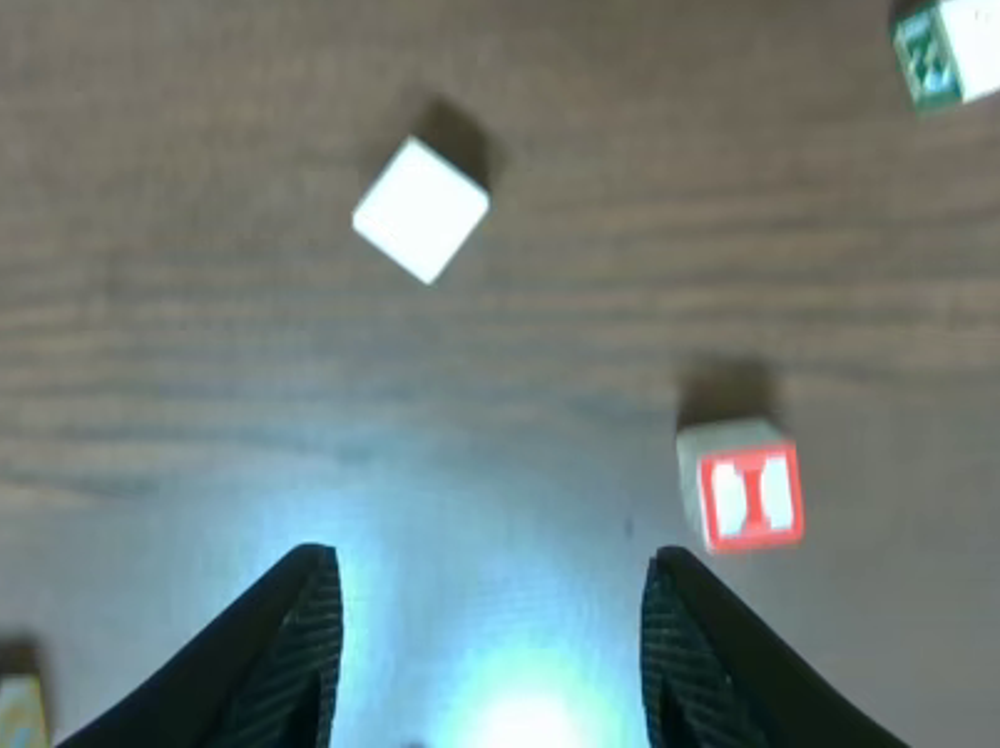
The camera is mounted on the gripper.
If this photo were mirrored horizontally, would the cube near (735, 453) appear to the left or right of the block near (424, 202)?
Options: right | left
left

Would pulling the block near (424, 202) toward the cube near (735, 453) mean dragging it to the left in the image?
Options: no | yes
no

